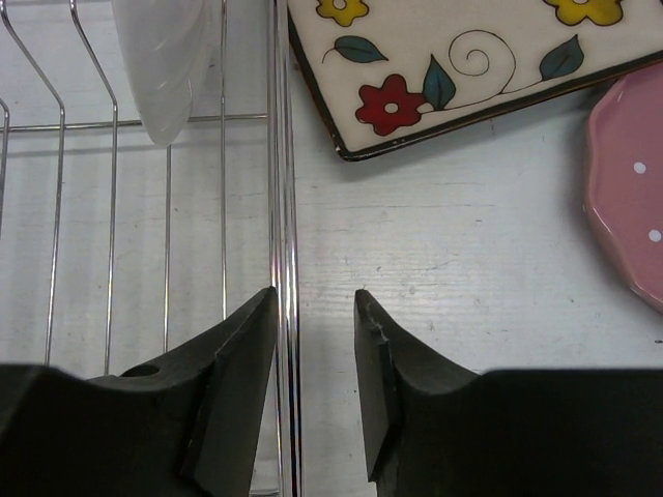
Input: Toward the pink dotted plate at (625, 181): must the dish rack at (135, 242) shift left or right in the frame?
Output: right
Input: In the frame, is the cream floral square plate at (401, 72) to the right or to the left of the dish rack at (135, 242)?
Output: right
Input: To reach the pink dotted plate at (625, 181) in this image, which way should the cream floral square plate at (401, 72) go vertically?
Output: down
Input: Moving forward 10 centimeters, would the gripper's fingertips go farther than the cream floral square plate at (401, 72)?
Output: no
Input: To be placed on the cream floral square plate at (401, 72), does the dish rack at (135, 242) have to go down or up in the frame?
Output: up
